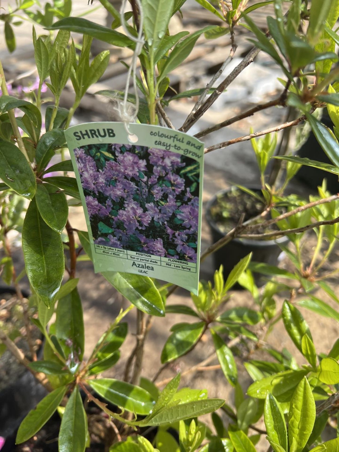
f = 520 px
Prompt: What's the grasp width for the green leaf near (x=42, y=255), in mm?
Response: 23 mm.

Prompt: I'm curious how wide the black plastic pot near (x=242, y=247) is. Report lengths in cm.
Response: 12.5 cm.

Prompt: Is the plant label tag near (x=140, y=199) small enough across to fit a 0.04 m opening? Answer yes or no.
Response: No.

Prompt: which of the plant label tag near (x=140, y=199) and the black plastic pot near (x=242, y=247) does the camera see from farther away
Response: The black plastic pot.

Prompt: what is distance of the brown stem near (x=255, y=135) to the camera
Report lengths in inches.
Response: 12.3 in.

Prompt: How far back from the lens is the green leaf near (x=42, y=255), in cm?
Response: 31.9 cm.

